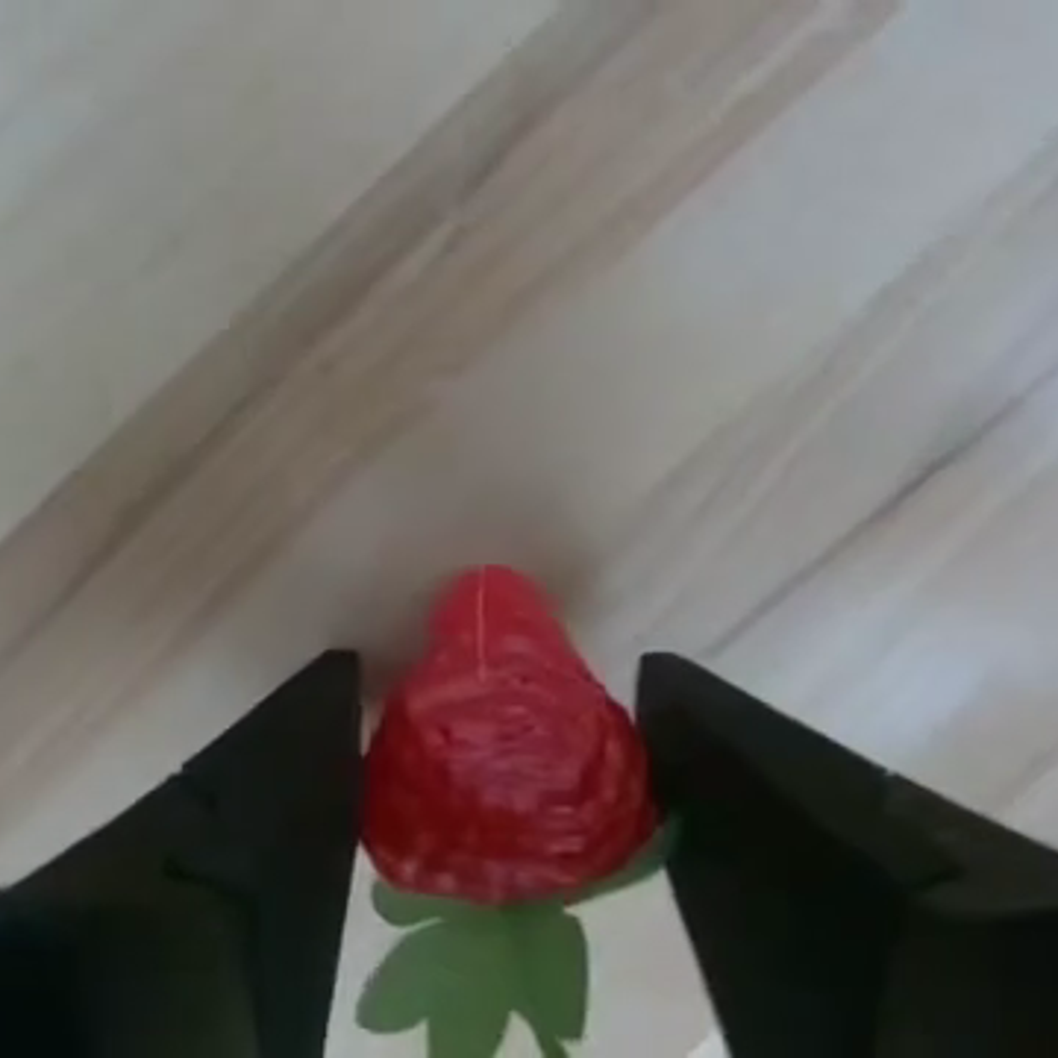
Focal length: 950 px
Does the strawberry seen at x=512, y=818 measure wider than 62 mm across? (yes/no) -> no
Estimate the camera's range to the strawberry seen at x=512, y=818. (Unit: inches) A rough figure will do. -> 4 in
